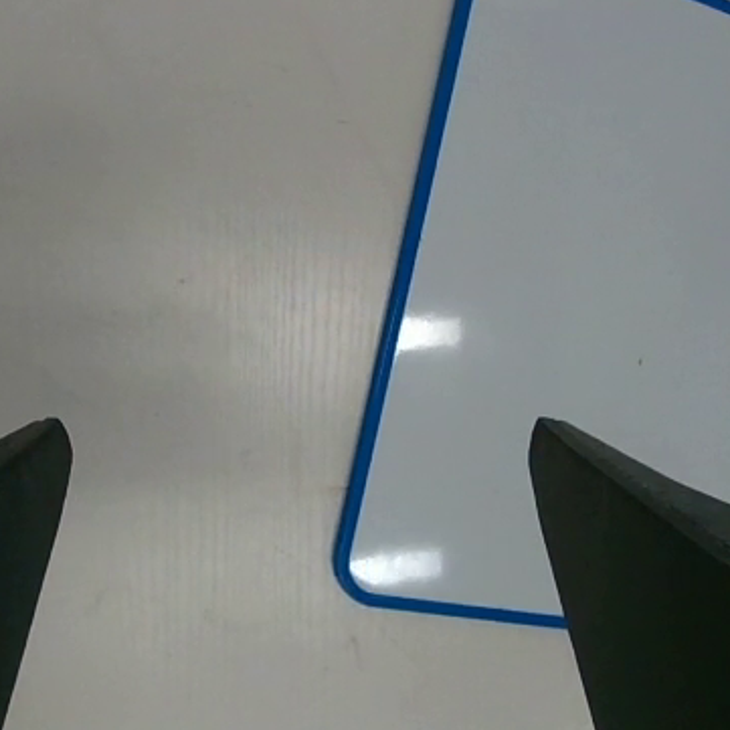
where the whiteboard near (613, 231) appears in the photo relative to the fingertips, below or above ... above
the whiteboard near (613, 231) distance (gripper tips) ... 25.9 cm
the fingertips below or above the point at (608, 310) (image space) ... below
